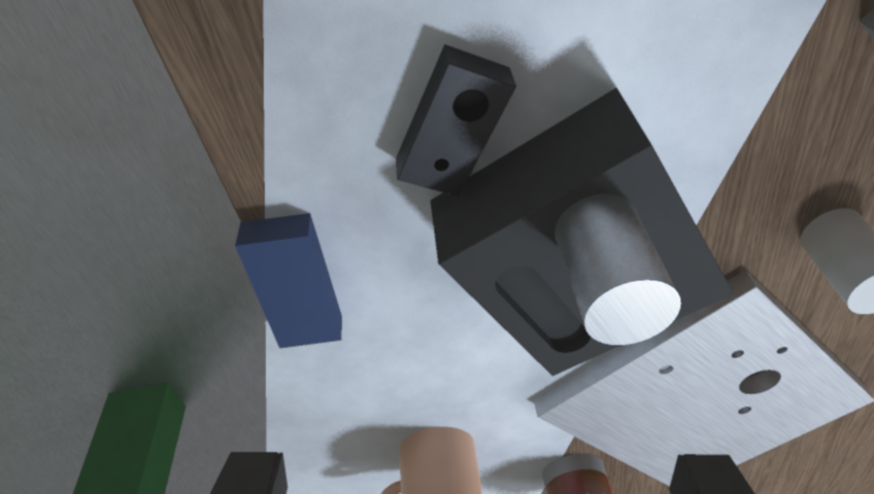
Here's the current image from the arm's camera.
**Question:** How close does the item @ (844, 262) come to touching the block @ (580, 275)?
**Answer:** 0.07 metres

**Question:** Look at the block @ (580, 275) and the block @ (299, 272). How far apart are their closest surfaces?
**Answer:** 0.07 metres

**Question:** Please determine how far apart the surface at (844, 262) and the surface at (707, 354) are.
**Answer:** 0.12 metres

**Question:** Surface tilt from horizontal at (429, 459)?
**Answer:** 90 deg

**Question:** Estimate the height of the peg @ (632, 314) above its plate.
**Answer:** 0.06 metres

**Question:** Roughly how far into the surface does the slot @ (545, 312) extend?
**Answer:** 0.01 metres

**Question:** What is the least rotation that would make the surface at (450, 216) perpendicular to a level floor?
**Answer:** 0 deg

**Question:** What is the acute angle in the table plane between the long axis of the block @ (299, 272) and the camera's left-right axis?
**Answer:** 84 deg

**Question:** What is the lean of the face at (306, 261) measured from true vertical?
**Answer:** 90 deg

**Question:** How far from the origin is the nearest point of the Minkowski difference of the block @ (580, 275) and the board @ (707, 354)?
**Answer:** 0.06 metres

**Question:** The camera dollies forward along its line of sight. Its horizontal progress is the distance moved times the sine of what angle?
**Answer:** 42 deg

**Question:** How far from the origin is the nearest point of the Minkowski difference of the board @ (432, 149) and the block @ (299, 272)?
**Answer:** 0.06 metres

